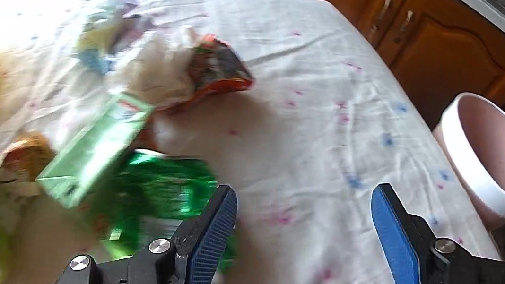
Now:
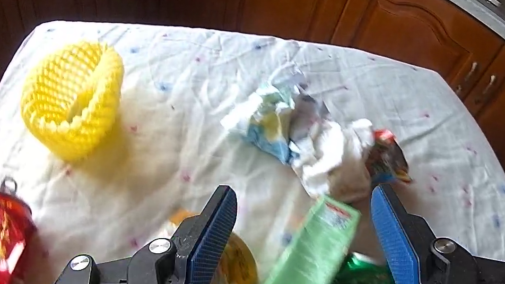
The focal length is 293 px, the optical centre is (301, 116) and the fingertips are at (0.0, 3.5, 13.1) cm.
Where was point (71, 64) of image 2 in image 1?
out of view
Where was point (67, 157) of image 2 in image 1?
out of view
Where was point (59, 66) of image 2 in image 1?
out of view
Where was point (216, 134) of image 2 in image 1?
[64, 66]
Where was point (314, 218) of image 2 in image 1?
[106, 115]
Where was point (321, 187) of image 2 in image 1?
[118, 87]
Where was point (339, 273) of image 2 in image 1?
[121, 168]
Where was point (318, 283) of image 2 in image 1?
[90, 173]
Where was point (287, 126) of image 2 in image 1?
[110, 42]
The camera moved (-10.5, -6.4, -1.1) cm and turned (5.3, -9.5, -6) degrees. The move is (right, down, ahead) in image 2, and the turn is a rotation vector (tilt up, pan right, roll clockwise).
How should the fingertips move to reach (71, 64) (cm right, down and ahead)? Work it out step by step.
Same point in image 1: out of view, so can't triangulate
Estimated depth ≈ 20.4 cm
Right of the camera ≈ -21.1 cm
Down from the camera ≈ -4.8 cm
From the fingertips = (right, down, depth) − fingertips = (-21.1, -4.8, 20.4) − (0.0, 3.5, 13.1) = (-21.1, -8.3, 7.3) cm
Between the fingers? no
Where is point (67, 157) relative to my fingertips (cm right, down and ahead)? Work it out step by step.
Same point in image 1: out of view, so can't triangulate
Estimated depth ≈ 17.7 cm
Right of the camera ≈ -18.7 cm
Down from the camera ≈ 3.3 cm
From the fingertips = (right, down, depth) − fingertips = (-18.7, 3.3, 17.7) − (0.0, 3.5, 13.1) = (-18.7, -0.2, 4.6) cm
Between the fingers? no
